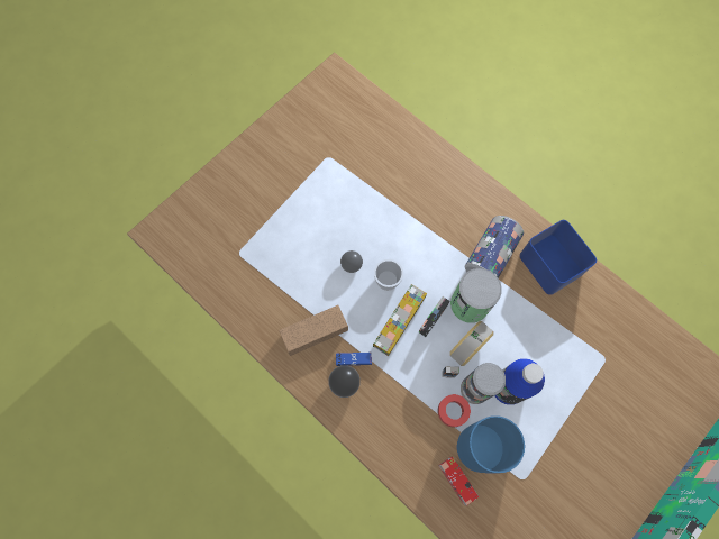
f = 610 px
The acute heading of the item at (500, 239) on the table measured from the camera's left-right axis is 58 deg.
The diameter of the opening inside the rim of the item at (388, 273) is 0.05 metres.
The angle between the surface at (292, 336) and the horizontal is 0 deg.
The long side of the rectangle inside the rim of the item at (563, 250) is 0.10 metres.
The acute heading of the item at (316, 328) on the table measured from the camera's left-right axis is 24 deg.
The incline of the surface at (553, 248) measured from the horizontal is 0 deg.
